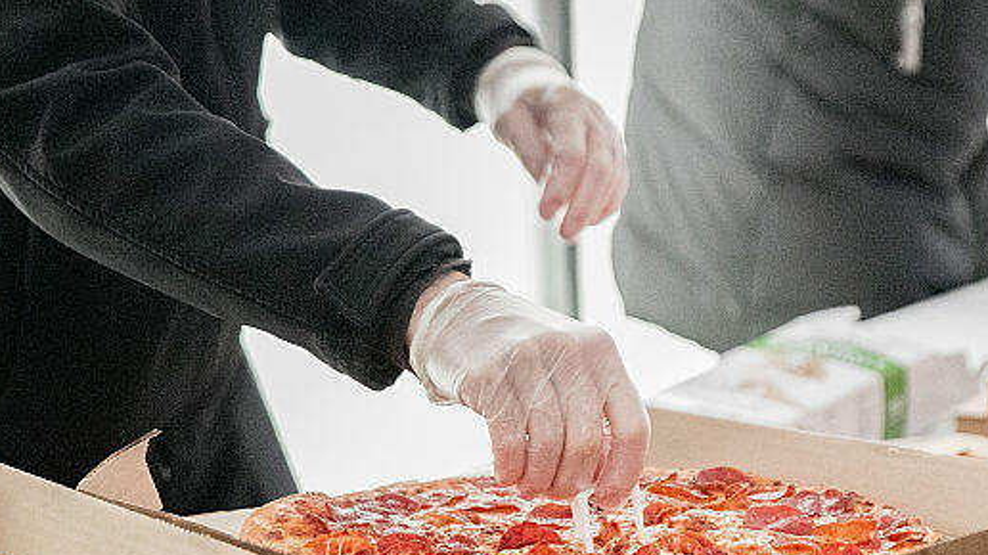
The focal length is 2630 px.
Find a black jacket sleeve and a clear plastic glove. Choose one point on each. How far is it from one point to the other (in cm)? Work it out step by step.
Black jacket sleeve: at (56, 29), depth ≈ 145.4 cm
Clear plastic glove: at (533, 389), depth ≈ 134.7 cm
Difference in the image plane ≈ 32.8 cm
Depth difference = 145.4 − 134.7 = 10.7 cm
Distance = √(difference in the image plane² + depth difference²) = √(32.8² + 10.7²) = 34.5 cm
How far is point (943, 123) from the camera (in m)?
2.46
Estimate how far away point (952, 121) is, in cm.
246.3
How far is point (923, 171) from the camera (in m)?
2.46
